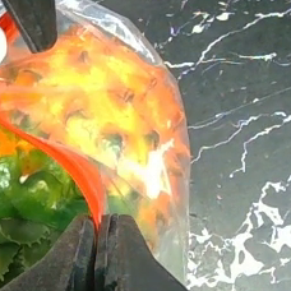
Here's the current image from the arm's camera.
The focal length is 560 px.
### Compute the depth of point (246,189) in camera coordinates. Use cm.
Estimated at 38.4cm.

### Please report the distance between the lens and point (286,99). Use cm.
Its depth is about 40.3cm.

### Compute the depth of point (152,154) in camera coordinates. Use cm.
Its depth is about 21.1cm.

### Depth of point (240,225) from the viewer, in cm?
The camera is 37.7cm from point (240,225).

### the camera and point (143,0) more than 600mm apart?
no

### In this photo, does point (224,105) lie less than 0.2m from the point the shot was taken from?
no

